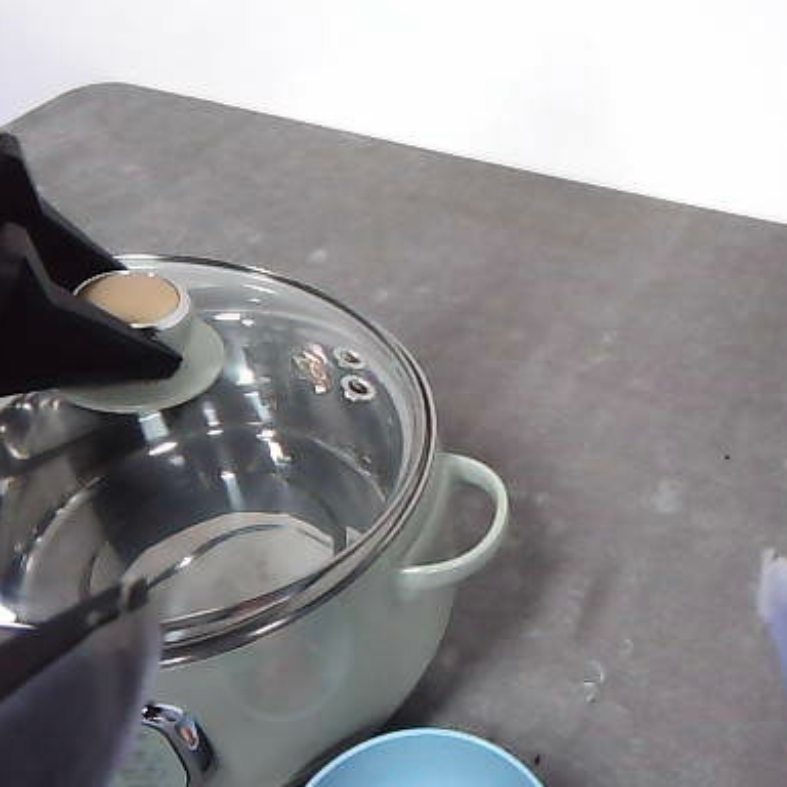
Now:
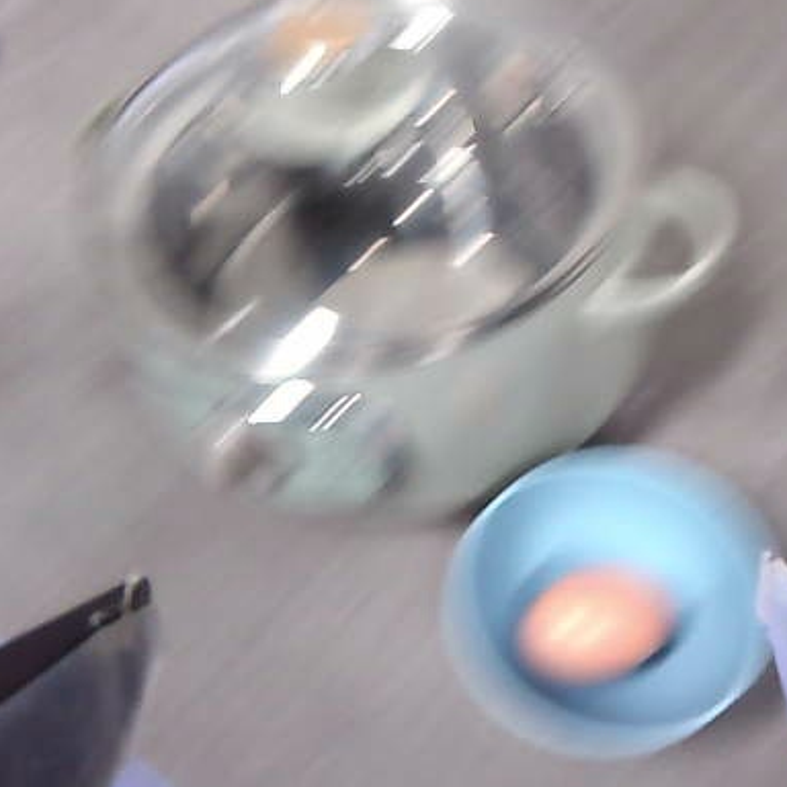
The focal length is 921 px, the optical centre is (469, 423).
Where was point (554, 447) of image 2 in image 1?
[365, 719]
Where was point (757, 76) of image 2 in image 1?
[534, 352]
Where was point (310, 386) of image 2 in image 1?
hidden
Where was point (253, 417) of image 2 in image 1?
hidden
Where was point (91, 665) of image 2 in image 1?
on the gripper
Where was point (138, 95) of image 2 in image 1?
out of view
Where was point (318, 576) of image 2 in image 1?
out of view
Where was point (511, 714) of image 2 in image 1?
out of view
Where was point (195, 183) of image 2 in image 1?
out of view
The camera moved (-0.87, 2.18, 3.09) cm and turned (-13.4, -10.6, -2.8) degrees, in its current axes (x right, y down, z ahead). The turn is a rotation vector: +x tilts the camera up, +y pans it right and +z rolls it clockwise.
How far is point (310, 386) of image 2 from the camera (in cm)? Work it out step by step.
In image 1: hidden, so can't triangulate
Depth by eye: about 34.4 cm
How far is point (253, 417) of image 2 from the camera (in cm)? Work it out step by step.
In image 1: hidden, so can't triangulate
Depth by eye: about 36.6 cm
